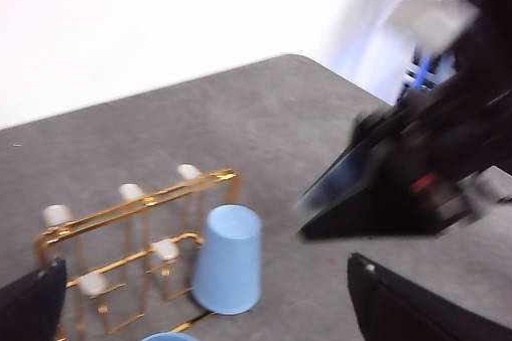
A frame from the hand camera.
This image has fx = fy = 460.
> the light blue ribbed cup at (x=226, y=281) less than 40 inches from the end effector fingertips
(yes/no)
yes
